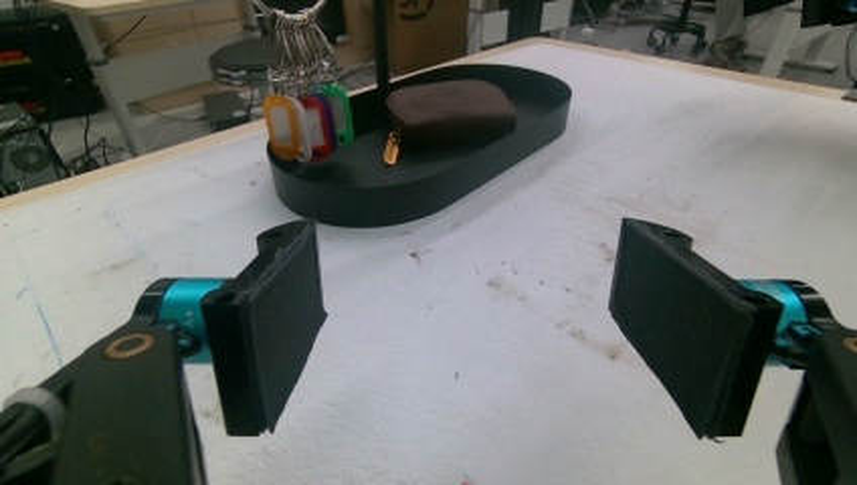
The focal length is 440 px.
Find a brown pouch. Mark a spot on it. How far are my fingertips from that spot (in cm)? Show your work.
Where the fingertips would meet: pixel (466, 271), depth ≈ 11.4 cm
Brown pouch: pixel (447, 114), depth ≈ 36.5 cm
Ahead = object depth − fingertip depth = 36.5 − 11.4 = 25.1 cm
Right of the fingertips ≈ 0.6 cm
Down from the fingertips ≈ -11.4 cm
Straight-line distance = √(ahead² + right² + down²) = √(25.1² + 0.6² + (-11.4)²) = 27.6 cm
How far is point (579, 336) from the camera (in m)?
0.211
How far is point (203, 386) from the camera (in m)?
0.192
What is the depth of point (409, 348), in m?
0.207
